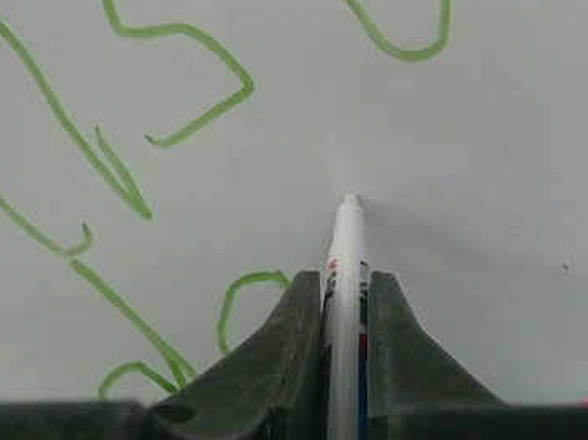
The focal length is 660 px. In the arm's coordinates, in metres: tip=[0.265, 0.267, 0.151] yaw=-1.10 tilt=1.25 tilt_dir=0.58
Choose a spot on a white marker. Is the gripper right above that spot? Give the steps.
White marker: pixel (349, 273)
Spot straight below the gripper: (351, 290)
Error right in the picture ~ 0.001 m
Error up in the picture ~ 0.003 m
Picture right, in the arm's axes = (cos(yaw), sin(yaw)) = (cos(-1.10), sin(-1.10)) = (0.454, -0.891)
Picture up, in the arm's axes = (-sin(yaw), cos(yaw)) = (0.891, 0.454)
Move = error right * picture right + error up * picture up = 0.001 * (0.454, -0.891) + 0.003 * (0.891, 0.454) = (0.003, 0.000) m
Target = tip + move = (0.265, 0.267) + (0.003, 0.000) = (0.268, 0.267) m
Distance to move = sqrt(0.003**2 + 0.000**2) = 0.003 m
Lined up (within 0.02 m)? 0.003 < 0.02, so yes
